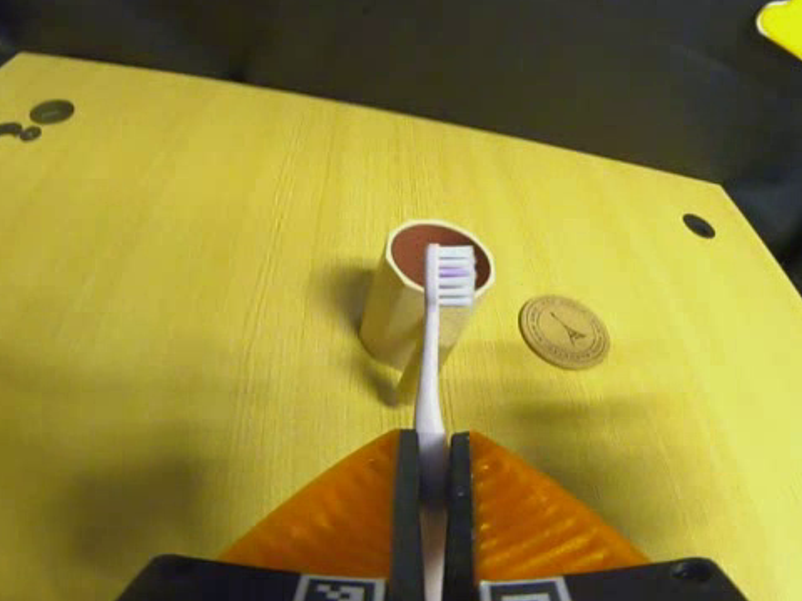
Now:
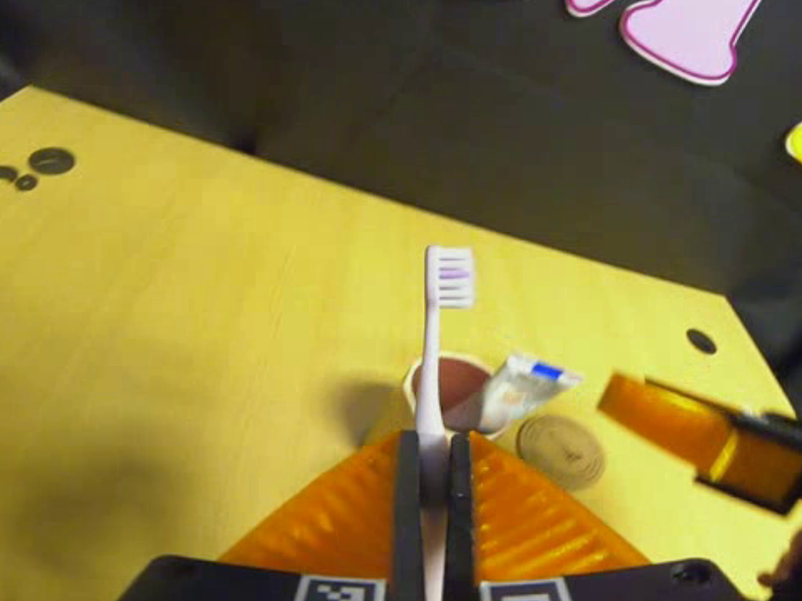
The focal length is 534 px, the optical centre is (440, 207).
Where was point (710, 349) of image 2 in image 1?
[709, 234]
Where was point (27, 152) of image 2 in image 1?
[28, 108]
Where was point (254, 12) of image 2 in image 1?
out of view
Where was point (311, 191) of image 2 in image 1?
[302, 110]
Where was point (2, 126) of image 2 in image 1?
[0, 89]
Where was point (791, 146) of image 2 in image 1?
[762, 26]
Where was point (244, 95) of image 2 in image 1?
[227, 27]
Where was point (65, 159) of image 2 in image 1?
[64, 109]
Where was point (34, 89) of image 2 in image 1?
[26, 53]
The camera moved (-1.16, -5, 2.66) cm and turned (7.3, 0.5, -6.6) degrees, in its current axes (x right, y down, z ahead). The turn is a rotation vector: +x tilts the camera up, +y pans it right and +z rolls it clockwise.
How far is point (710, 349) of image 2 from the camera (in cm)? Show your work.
In image 1: (709, 234)
Lens distortion: too large to triangulate
Depth by eye: about 64.3 cm
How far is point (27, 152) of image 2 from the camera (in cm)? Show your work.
In image 1: (28, 108)
Lens distortion: too large to triangulate
Depth by eye: about 45.2 cm
